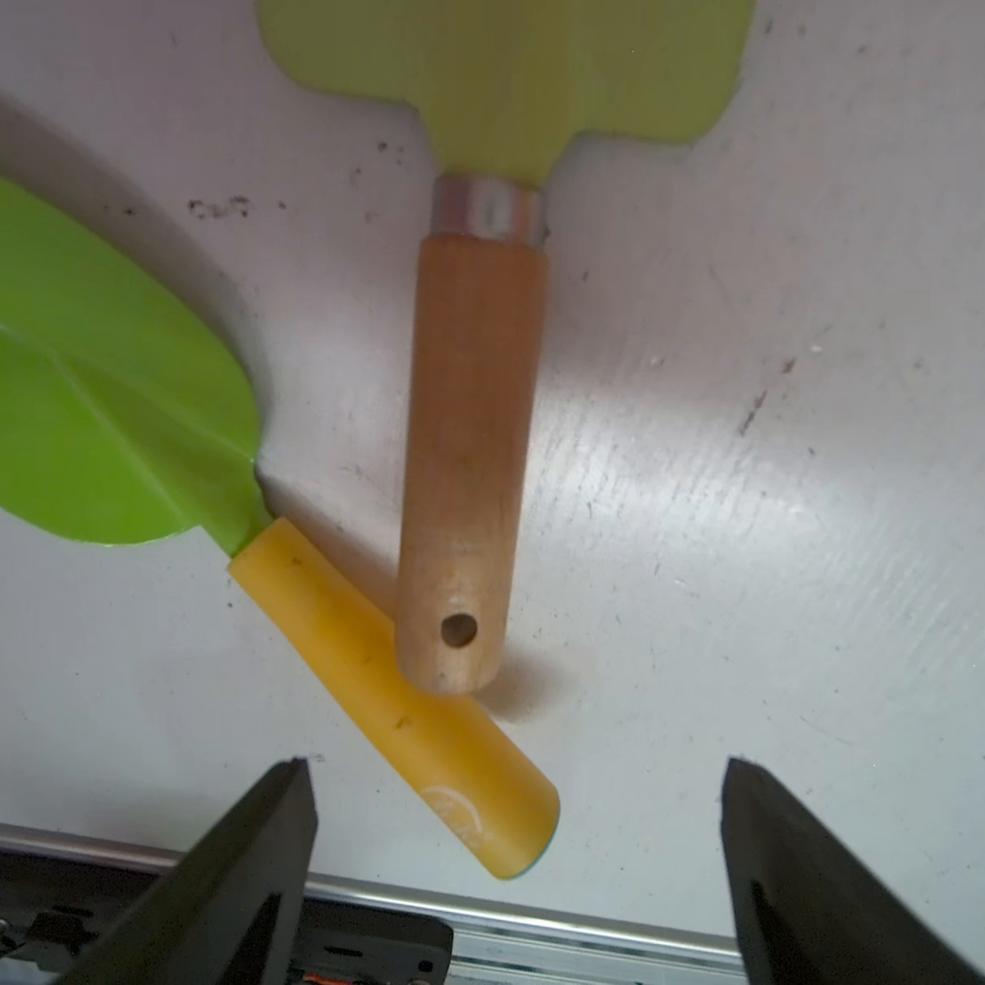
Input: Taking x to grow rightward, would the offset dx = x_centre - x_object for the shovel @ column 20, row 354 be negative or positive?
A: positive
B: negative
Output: A
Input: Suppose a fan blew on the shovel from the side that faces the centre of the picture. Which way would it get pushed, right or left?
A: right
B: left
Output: B
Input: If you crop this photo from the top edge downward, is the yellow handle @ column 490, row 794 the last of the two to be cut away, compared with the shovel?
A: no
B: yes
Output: B
